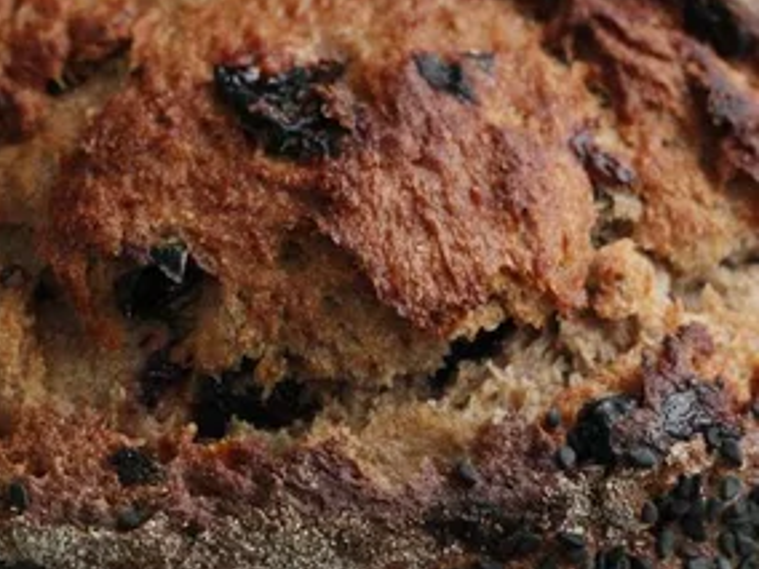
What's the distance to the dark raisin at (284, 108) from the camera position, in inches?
16.3 inches.
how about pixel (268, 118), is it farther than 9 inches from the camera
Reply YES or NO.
YES.
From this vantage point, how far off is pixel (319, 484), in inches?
16.0 inches.
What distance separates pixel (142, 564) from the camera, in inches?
16.0 inches.
